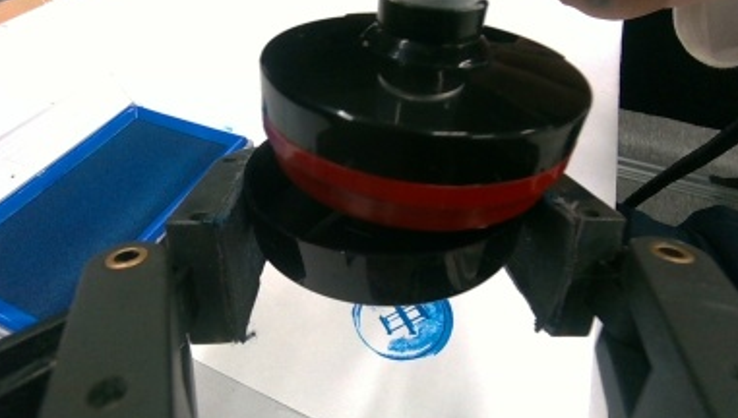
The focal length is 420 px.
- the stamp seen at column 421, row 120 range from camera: 6.2 centimetres
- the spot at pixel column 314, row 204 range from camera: 7.5 centimetres
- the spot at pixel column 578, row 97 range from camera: 7.1 centimetres
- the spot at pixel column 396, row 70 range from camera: 7.0 centimetres
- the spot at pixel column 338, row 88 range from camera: 6.7 centimetres
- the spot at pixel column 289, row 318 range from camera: 17.7 centimetres
